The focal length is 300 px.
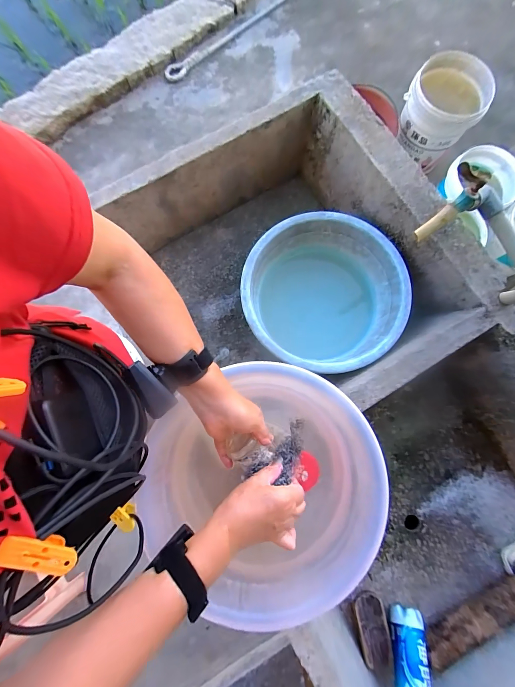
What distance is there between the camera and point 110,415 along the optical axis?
0.325m

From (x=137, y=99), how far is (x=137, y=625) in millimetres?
1957

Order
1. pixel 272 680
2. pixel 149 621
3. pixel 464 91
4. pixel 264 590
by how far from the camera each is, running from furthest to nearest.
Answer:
pixel 464 91
pixel 272 680
pixel 264 590
pixel 149 621

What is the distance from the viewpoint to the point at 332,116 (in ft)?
2.144

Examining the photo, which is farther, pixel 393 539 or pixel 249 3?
pixel 249 3

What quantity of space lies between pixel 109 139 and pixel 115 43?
420 millimetres

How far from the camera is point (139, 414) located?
13.47 inches

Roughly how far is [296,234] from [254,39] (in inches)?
61.61

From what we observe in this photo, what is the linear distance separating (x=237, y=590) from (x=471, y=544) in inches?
22.65

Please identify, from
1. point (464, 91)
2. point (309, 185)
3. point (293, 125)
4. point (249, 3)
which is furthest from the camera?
point (249, 3)

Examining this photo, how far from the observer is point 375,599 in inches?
24.67

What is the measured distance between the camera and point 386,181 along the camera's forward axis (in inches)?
24.19

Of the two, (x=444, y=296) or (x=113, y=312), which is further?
(x=444, y=296)

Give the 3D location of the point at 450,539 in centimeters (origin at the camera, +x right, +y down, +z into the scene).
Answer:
(43.7, 44.2, 67.0)

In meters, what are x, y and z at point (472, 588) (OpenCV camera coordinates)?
(0.468, 0.533, 0.646)

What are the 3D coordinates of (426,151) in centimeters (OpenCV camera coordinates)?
(72.9, -82.6, 128.1)

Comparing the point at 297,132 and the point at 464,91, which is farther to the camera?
the point at 464,91

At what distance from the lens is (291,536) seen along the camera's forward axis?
1.313 ft

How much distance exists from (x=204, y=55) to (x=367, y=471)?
2.041m

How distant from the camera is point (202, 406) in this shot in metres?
0.381

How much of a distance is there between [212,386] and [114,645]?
0.813 feet

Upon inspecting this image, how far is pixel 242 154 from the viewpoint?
690 millimetres

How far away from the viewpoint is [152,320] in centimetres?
33.4
